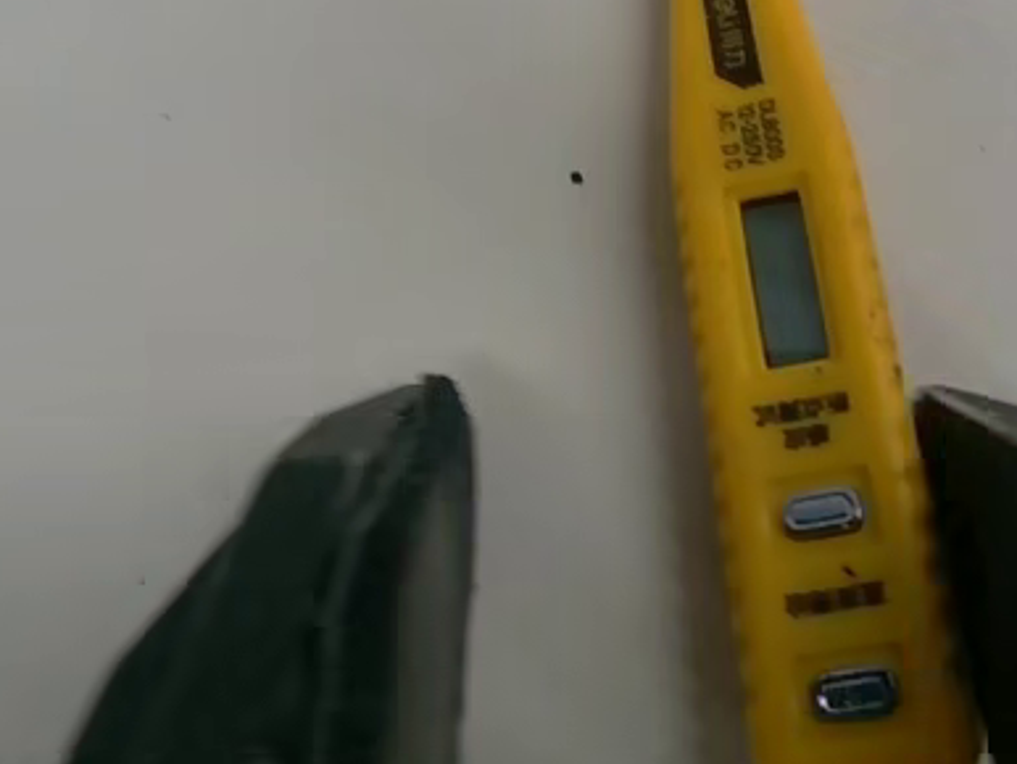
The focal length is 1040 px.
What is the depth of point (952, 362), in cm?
9.9
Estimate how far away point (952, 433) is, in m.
0.088
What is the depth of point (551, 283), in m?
0.101
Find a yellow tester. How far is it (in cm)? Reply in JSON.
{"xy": [865, 723], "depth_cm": 8.2}
